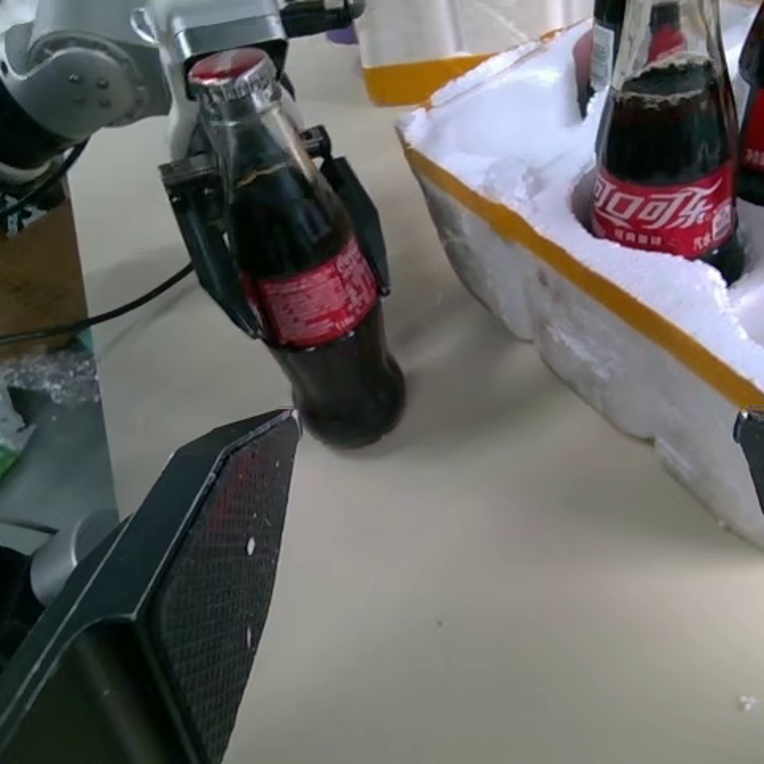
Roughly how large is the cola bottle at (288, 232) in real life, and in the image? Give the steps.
Physical size: about 17.2 cm
Opposite edges: (213, 56), (376, 438)
Size in the image = sqrt((376 - 213)^2 + (438 - 56)^2) = 415 px
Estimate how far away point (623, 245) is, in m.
0.228
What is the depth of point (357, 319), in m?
0.256
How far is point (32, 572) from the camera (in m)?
0.385
